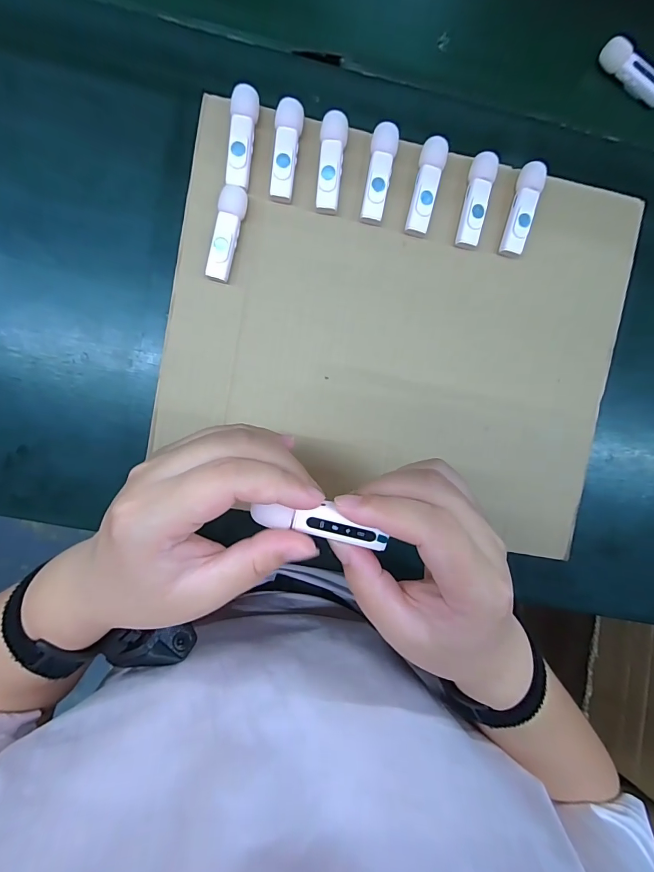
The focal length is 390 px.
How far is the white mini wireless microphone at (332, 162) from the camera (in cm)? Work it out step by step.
Edge pixels: (336, 110), (326, 212)
Physical span parallel to the image plane ≈ 7.5 cm
Span in pixels = √((336 - 326)² + (212 - 110)²) = 102 px
Distance = focal length · physical span / span in pixels = 390 · 7.5 / 102 = 28.7 cm
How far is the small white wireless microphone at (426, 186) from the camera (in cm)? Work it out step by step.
Edge pixels: (439, 135), (413, 235)
Physical span parallel to the image plane ≈ 7.6 cm
Span in pixels = √((439 - 413)² + (235 - 135)²) = 103 px
Distance = focal length · physical span / span in pixels = 390 · 7.6 / 103 = 28.8 cm
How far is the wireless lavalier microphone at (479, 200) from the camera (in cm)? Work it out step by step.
Edge pixels: (489, 151), (463, 248)
Physical span parallel to the image plane ≈ 7.5 cm
Span in pixels = √((489 - 463)² + (248 - 151)²) = 100 px
Distance = focal length · physical span / span in pixels = 390 · 7.5 / 100 = 29.2 cm
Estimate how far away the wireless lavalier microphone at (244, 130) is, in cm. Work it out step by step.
Edge pixels: (246, 83), (239, 186)
Physical span parallel to the image plane ≈ 7.4 cm
Span in pixels = √((246 - 239)² + (186 - 83)²) = 103 px
Distance = focal length · physical span / span in pixels = 390 · 7.4 / 103 = 28.0 cm
